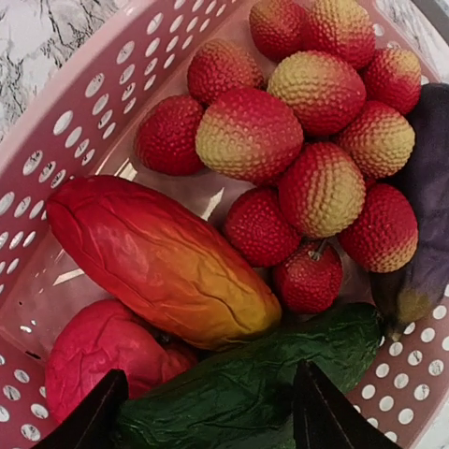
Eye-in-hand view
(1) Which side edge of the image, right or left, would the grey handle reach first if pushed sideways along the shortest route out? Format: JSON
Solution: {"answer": "right"}
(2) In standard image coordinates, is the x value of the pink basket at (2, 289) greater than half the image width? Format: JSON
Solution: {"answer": "no"}
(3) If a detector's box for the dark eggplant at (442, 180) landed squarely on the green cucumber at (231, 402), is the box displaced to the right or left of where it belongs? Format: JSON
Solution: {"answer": "left"}
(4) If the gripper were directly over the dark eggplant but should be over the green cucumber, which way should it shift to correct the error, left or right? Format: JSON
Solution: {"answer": "left"}
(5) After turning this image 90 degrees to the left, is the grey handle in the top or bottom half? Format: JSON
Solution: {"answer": "top"}
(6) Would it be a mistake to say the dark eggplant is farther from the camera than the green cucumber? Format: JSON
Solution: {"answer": "no"}
